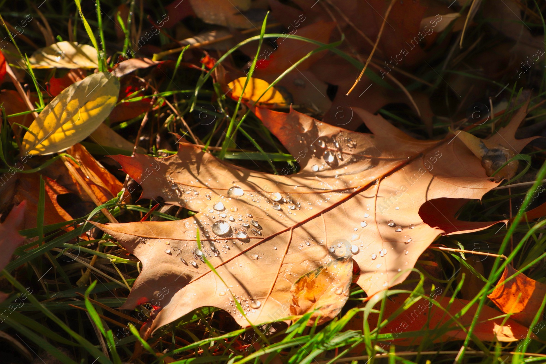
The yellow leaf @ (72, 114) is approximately 2.1 cm in width.
